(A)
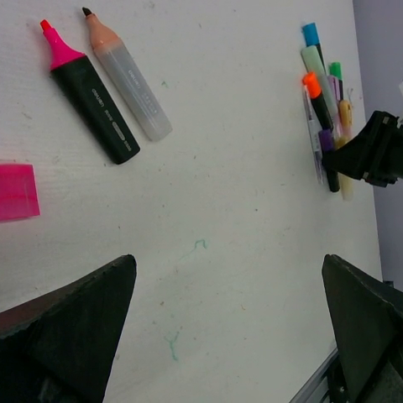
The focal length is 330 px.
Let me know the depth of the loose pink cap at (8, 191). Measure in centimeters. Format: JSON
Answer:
{"estimate_cm": 17.7}
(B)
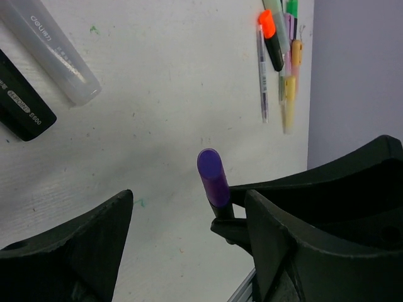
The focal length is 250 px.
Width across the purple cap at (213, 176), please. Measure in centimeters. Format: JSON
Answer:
{"estimate_cm": 1.5}
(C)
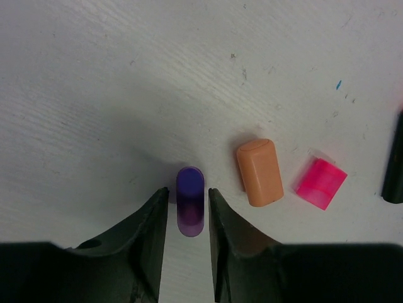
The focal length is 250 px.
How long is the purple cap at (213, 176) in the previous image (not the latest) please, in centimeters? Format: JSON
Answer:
{"estimate_cm": 4.3}
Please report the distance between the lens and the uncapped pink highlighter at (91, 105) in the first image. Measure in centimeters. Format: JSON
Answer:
{"estimate_cm": 21.8}
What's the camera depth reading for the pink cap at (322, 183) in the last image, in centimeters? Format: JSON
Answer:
{"estimate_cm": 16.6}
